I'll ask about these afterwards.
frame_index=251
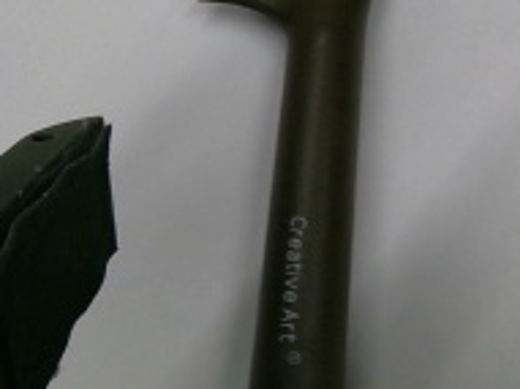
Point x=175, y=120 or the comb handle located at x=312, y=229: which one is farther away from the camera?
point x=175, y=120
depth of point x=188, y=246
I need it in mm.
143
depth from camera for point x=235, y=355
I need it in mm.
135
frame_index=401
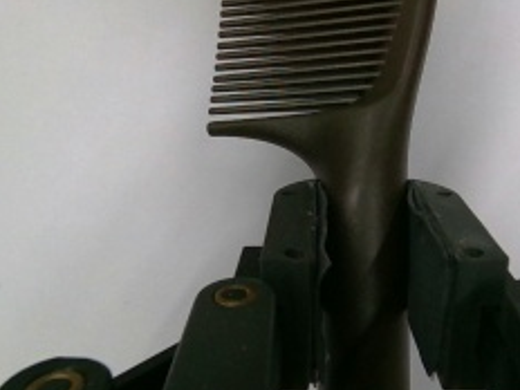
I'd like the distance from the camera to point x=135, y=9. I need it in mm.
176
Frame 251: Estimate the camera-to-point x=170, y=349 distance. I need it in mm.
137
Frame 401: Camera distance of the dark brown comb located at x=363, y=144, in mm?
88
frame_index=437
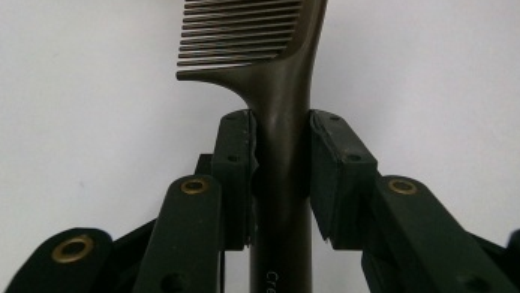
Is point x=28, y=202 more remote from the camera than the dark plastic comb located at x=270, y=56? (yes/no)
yes
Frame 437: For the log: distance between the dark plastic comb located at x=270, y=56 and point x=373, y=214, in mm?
50
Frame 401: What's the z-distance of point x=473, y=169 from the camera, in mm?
140
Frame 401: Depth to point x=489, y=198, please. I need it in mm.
137
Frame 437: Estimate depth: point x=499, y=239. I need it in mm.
148
